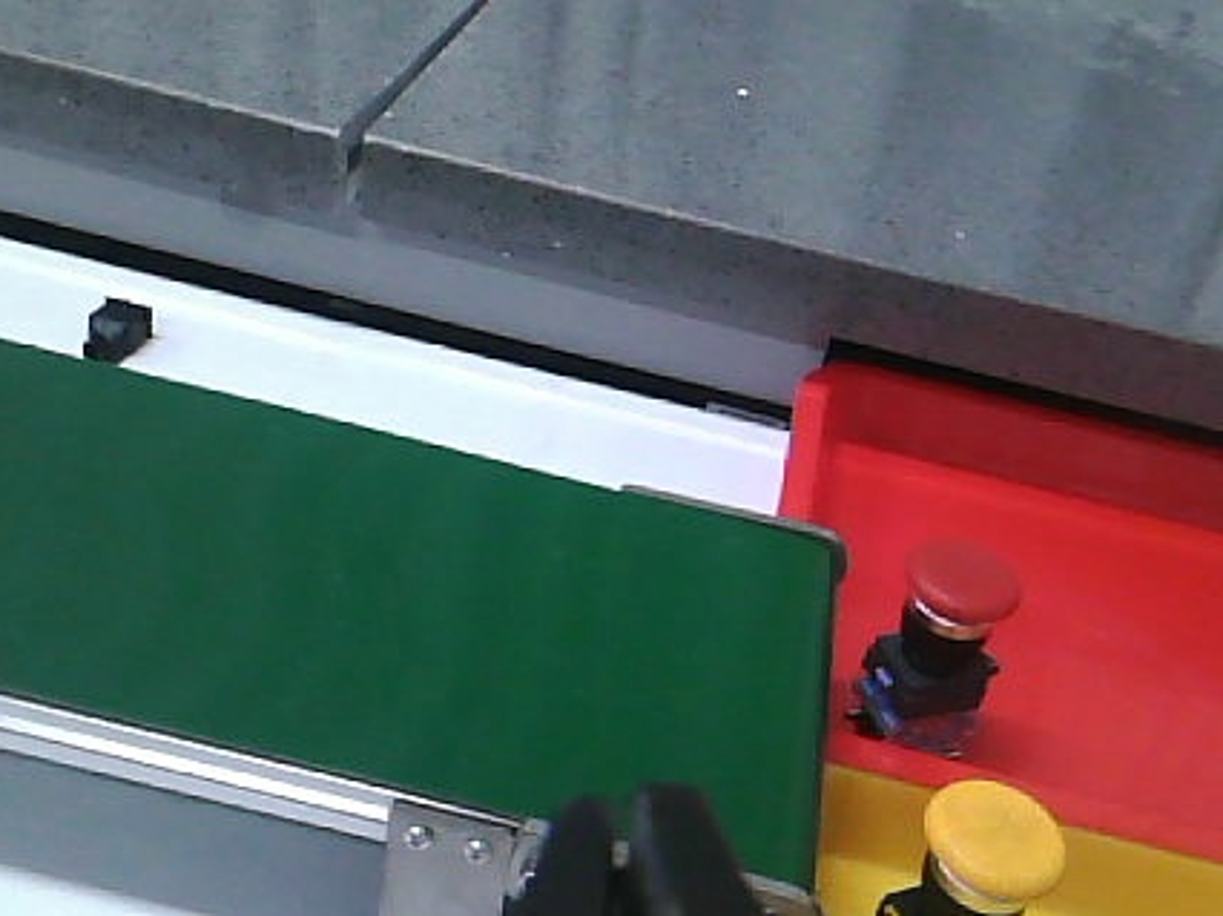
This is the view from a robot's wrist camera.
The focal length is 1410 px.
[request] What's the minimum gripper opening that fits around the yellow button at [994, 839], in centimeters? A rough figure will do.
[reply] 4 cm
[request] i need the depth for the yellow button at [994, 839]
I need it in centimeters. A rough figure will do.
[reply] 37 cm
